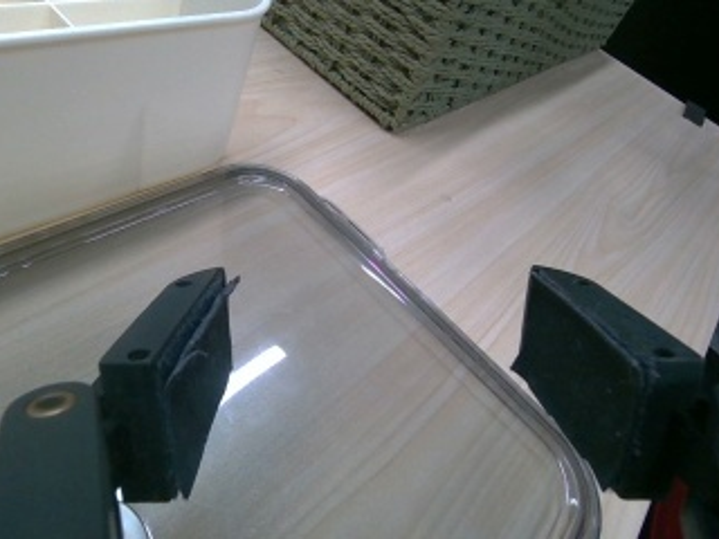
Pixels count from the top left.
Need to know the nearer one: the spot at pixel column 616, row 470 or the spot at pixel column 351, row 115. -> Measured from the camera, the closer of the spot at pixel column 616, row 470 and the spot at pixel column 351, row 115 is the spot at pixel column 616, row 470.
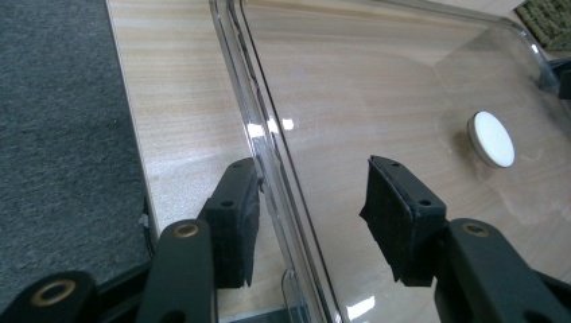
Need to know the nearer one: the spot at pixel column 474, row 132 or the spot at pixel column 426, row 307. -> Measured from the camera, the closer of the spot at pixel column 474, row 132 and the spot at pixel column 426, row 307 is the spot at pixel column 426, row 307.
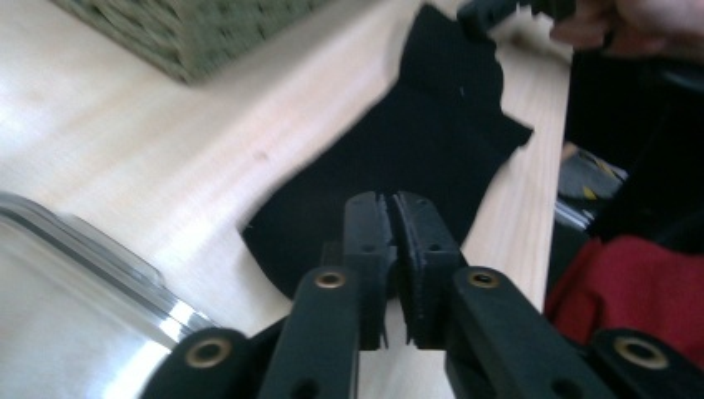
Need to know the nearer one: the spot at pixel column 469, row 195 or the spot at pixel column 420, row 333. -> Measured from the camera, the closer of the spot at pixel column 469, row 195 and the spot at pixel column 420, row 333 is the spot at pixel column 420, row 333.
